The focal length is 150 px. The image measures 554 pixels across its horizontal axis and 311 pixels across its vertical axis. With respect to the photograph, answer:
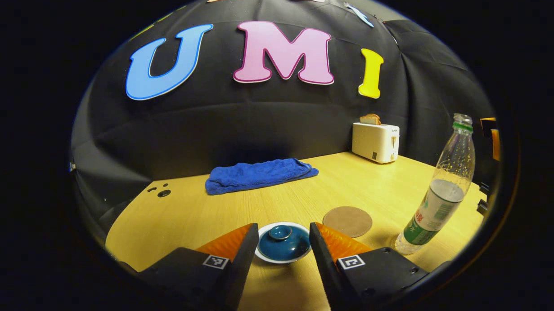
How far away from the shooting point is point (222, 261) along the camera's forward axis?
2.41 inches

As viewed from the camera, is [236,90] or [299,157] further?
[299,157]

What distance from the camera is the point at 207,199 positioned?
35.0 cm

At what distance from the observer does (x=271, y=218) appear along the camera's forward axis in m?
0.27

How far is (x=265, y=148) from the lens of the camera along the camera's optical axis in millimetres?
535

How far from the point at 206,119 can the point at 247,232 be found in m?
0.42

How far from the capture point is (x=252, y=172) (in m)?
0.51

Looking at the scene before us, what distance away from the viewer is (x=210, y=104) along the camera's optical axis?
0.40 metres

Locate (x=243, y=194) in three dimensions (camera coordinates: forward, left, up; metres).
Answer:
(0.377, 0.093, -0.121)

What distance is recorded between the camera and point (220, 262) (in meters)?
0.06

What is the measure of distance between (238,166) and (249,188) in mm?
157

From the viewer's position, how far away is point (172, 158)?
44.4 centimetres

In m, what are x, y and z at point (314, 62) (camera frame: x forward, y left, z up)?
(0.413, -0.131, 0.384)

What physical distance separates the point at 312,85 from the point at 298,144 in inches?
10.34

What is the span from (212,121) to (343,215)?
0.47 m

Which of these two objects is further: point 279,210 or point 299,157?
point 299,157

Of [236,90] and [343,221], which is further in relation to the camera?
[236,90]

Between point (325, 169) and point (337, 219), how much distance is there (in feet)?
0.94

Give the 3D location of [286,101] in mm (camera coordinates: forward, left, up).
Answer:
(469, -30, 209)

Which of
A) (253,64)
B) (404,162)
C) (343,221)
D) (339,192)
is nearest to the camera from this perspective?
(343,221)

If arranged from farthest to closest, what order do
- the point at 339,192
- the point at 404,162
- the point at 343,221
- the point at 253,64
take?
the point at 404,162
the point at 253,64
the point at 339,192
the point at 343,221

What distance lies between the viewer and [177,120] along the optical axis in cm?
38.0

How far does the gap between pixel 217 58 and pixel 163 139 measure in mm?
351
